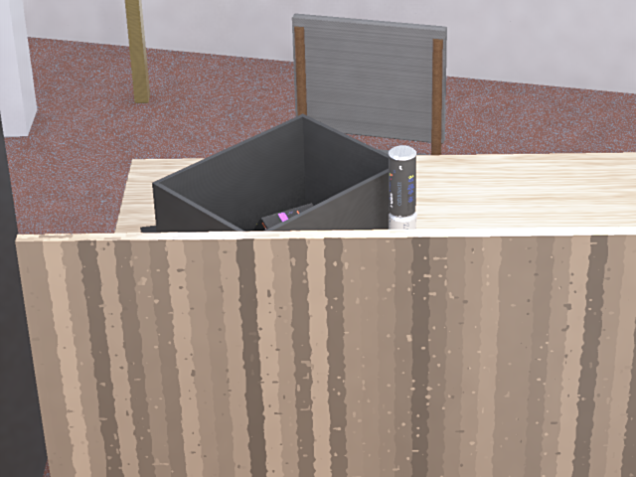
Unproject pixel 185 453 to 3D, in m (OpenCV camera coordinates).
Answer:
(-0.223, 0.362, 2.694)

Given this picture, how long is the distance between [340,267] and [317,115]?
199.4 centimetres

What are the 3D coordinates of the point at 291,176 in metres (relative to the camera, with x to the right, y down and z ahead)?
(-0.056, -0.131, 3.379)

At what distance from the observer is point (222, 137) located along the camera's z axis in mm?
5515

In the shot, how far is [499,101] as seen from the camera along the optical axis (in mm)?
5686

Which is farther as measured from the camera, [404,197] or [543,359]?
[404,197]

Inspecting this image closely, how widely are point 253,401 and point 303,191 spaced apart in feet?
2.88

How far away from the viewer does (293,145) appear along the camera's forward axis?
3.35 meters

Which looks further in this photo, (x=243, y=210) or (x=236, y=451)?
(x=243, y=210)

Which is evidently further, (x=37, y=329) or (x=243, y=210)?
(x=243, y=210)

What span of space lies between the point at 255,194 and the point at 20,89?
7.702 feet

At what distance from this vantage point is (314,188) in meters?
3.40

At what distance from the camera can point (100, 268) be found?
2499 mm

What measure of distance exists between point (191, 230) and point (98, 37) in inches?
127.81

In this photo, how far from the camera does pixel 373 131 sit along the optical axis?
4.42 m

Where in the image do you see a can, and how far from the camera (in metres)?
[401,181], 3.030 metres

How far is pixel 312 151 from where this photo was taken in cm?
335.4

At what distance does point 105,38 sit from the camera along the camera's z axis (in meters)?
6.17
